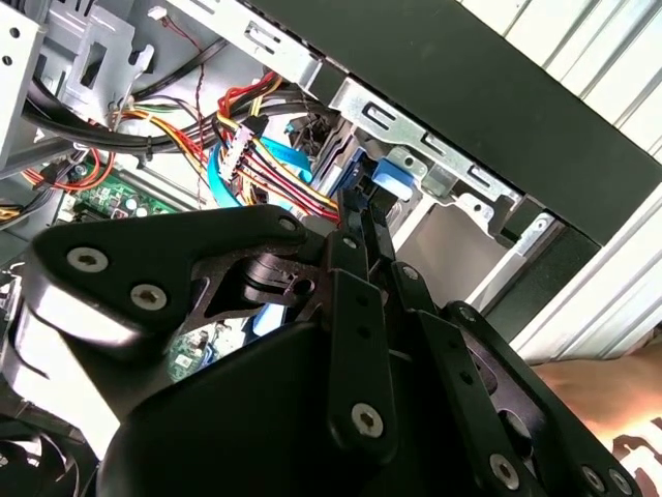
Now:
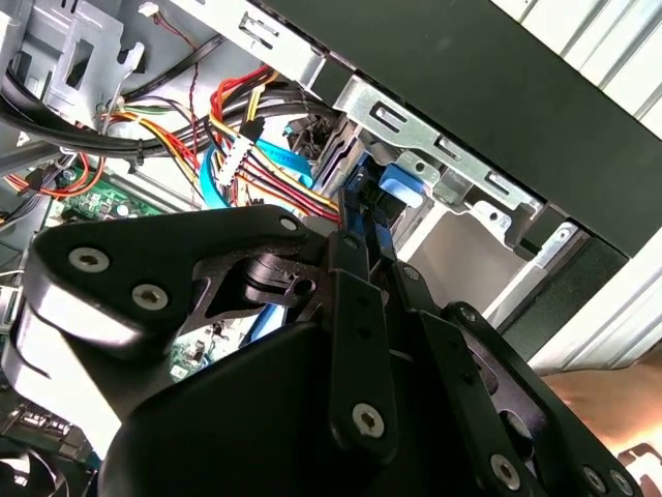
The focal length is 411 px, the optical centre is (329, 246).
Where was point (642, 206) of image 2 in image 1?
[612, 198]
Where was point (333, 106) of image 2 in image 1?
[329, 105]
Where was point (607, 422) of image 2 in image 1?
[597, 411]
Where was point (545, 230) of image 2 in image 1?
[524, 220]
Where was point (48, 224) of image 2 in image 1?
[60, 216]
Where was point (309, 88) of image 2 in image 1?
[307, 89]
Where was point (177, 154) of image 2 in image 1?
[186, 150]
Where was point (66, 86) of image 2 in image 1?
[80, 86]
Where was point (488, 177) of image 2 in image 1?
[471, 171]
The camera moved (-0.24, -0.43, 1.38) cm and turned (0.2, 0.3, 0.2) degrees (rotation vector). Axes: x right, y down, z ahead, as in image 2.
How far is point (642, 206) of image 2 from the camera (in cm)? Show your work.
Match in image 1: (612, 198)
Lens distortion: small
Without the rotation = (612, 198) rotated by (-0.2, -0.3, -0.2) degrees = (609, 199)
Shift in x = 609 - 642 = -33 px
Pixels from centre = 609 - 329 = 280 px
Depth = (focal length * move right - pixels from centre * move ahead) / shift = (411 * (-0.24) - 280 * 1.38) / (-33) = (-98.64 - 386.4) / (-33) = -485.04 / (-33) = 14.7 cm
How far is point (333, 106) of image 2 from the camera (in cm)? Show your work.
Match in image 1: (329, 105)
Lens distortion: small
Without the rotation = (329, 105) rotated by (-0.2, -0.3, -0.2) degrees = (326, 107)
Shift in x = 326 - 333 = -7 px, too small to triangulate
Depth ~ 13.4 cm
